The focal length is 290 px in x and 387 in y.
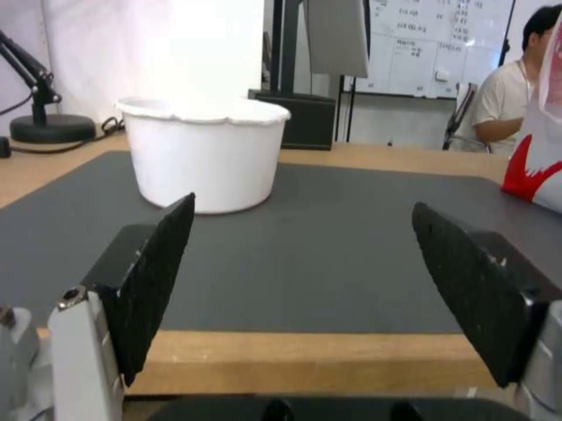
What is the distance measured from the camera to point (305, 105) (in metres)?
0.673

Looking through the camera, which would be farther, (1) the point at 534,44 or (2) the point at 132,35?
(1) the point at 534,44

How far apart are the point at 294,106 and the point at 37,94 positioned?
0.544m

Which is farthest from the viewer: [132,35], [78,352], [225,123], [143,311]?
[132,35]

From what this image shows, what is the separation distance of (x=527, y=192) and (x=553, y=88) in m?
0.134

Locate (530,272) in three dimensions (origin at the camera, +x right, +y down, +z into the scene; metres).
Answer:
(0.070, 0.013, 0.079)

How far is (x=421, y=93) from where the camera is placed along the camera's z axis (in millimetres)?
2839

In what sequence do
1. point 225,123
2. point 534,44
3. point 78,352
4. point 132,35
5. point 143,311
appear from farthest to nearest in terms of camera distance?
point 534,44
point 132,35
point 225,123
point 143,311
point 78,352

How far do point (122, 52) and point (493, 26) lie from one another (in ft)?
11.047

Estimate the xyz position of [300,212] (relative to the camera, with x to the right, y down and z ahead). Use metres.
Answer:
(0.028, 0.001, 0.395)

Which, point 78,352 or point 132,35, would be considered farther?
point 132,35

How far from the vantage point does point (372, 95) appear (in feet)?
9.202

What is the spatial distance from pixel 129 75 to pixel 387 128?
2788 millimetres

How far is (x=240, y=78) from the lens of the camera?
78.3 centimetres

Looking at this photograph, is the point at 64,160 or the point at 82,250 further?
the point at 64,160

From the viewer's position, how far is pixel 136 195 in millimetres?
395

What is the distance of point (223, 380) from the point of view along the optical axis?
200mm

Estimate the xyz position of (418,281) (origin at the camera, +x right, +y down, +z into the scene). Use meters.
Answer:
(0.140, 0.053, 0.284)

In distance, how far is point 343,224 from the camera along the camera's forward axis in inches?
14.80

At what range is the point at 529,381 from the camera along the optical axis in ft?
0.241

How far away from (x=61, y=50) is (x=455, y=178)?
96.5 centimetres

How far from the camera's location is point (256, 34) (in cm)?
76.0

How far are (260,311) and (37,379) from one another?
17.4 centimetres
